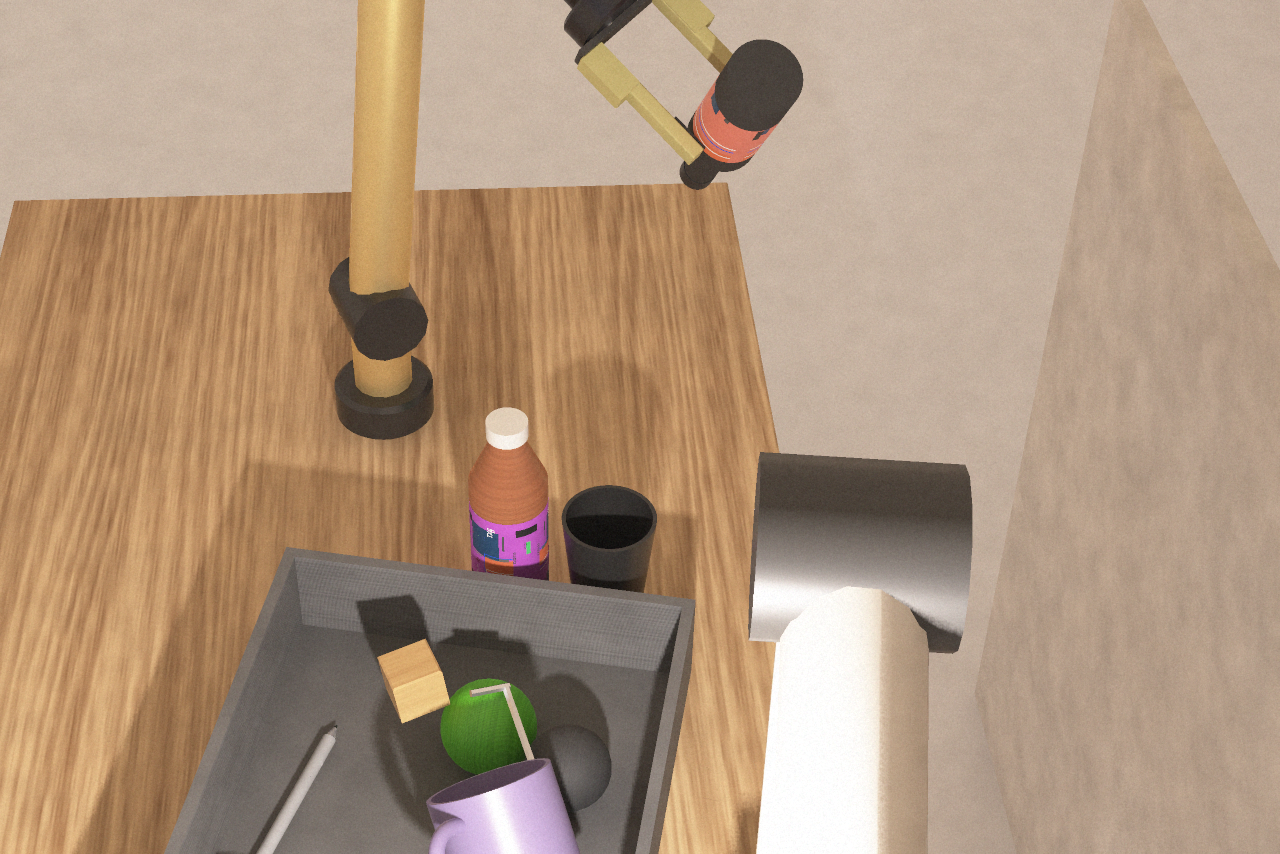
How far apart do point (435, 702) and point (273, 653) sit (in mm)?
137

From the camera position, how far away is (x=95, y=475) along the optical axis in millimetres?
1658

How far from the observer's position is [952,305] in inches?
122.65

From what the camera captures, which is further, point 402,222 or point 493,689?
point 402,222

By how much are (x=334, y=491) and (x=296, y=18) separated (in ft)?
7.256

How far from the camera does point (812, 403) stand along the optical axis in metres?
2.939

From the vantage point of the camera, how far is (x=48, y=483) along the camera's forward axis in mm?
1649

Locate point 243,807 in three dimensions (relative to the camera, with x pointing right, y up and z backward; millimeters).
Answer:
(-271, -260, -1411)

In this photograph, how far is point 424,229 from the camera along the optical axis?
1.916 meters

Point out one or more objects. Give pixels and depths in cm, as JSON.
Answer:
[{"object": "cup", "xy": [609, 529], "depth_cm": 153.7}, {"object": "bottle", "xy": [742, 109], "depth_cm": 157.1}]

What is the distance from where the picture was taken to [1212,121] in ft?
11.520

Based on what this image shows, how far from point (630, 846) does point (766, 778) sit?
1.279 ft

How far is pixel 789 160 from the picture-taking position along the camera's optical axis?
3392mm

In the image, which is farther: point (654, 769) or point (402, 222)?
point (402, 222)

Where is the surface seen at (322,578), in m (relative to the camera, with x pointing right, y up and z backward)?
(-0.231, -0.110, -1.502)

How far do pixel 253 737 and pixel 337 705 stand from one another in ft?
0.227

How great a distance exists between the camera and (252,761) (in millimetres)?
1441

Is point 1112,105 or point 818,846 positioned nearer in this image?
point 818,846
